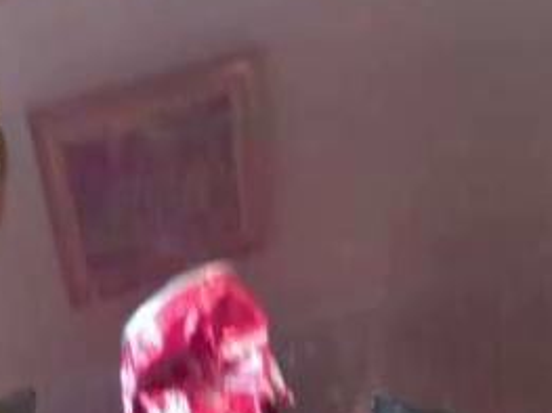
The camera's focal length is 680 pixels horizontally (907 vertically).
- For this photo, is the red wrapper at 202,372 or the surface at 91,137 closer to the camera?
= red wrapper at 202,372
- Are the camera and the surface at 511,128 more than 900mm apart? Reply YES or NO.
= NO
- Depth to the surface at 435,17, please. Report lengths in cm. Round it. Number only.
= 52
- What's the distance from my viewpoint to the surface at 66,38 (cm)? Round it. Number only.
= 54
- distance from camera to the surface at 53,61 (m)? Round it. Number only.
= 0.52
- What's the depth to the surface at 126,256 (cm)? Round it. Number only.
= 37
